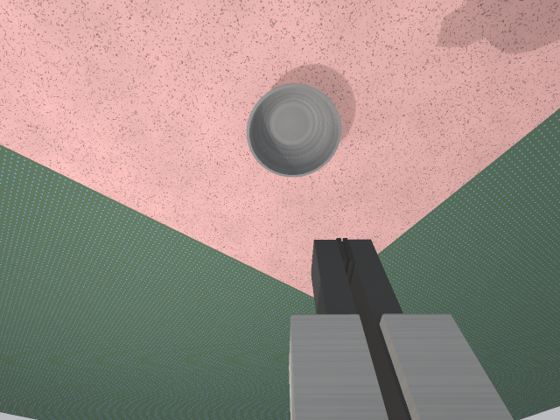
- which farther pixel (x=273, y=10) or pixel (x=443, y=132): Pixel (x=443, y=132).
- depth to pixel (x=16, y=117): 31.5cm.
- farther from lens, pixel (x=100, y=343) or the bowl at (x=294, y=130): Pixel (x=100, y=343).
